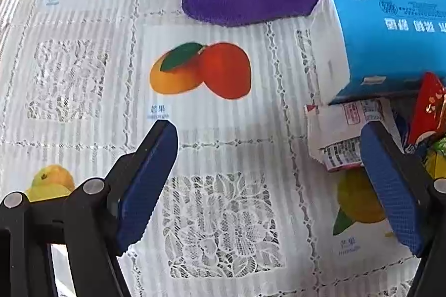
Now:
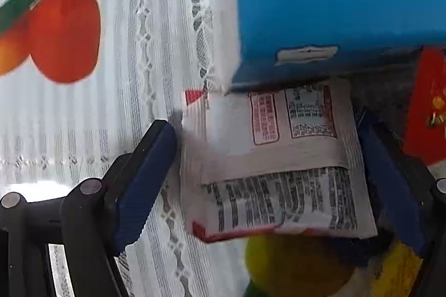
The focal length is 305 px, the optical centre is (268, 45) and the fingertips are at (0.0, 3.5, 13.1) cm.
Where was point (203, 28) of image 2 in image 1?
[310, 72]
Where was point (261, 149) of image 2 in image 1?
[351, 127]
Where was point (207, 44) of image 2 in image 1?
[313, 80]
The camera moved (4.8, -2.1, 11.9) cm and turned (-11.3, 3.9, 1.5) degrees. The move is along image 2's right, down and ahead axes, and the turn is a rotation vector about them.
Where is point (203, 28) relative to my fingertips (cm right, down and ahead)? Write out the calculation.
Match in image 1: (310, 72)
Lens distortion: small
With the camera's turn undone = (310, 72) rotated by (11.3, -3.9, -1.5) degrees = (289, 11)
Parallax in x = 289 − 203 = 86 px
Pixels from centre = 289 − 268 = 21 px
Depth = (focal length × move right − pixels from centre × move ahead) / parallax = (305 × 4.8 − 21 × 11.9) / 86 = (1464 − 249.9) / 86 = 1214.1 / 86 = 14.1 cm
Right of the camera = (x − centre x) × depth / focal length = (203 − 268) × 14.1 / 305 = -3.0 cm
Down from the camera = (y − centre y) × depth / focal length = (28 − 45) × 14.1 / 305 = -0.8 cm
From the fingertips = (right, down, depth) − fingertips = (-3.0, -0.8, 14.1) − (0.0, 3.5, 13.1) = (-3.0, -4.3, 1.0) cm
Between the fingers? no
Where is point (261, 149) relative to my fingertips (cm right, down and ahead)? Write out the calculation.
Match in image 1: (351, 127)
Lens distortion: small
With the camera's turn undone = (351, 127) rotated by (11.3, -3.9, -1.5) degrees = (328, 62)
Parallax in y = 62 − 149 = -87 px
Pixels from centre = 62 − 45 = 17 px
Depth = (focal length × move down − pixels from centre × move ahead) / parallax = (305 × (-2.1) − 17 × 11.9) / (-87) = (-640.5 − 202.3) / (-87) = -842.8 / (-87) = 9.7 cm
Right of the camera = (x − centre x) × depth / focal length = (261 − 268) × 9.7 / 305 = -0.2 cm
Down from the camera = (y − centre y) × depth / focal length = (149 − 45) × 9.7 / 305 = 3.3 cm
From the fingertips = (right, down, depth) − fingertips = (-0.2, 3.3, 9.7) − (0.0, 3.5, 13.1) = (-0.2, -0.2, -3.4) cm
Between the fingers? maybe
